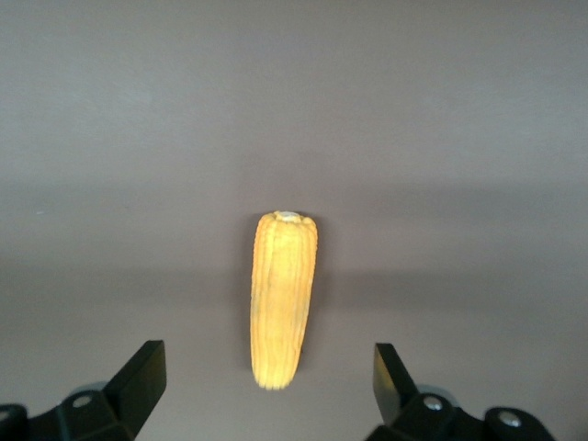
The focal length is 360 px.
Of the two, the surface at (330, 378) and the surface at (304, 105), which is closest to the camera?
the surface at (304, 105)

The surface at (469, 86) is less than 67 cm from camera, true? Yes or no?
Yes

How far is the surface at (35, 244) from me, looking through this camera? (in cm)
Its depth is about 32.4 cm.

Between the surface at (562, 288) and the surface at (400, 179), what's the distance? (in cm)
It comes to 17.9 cm.

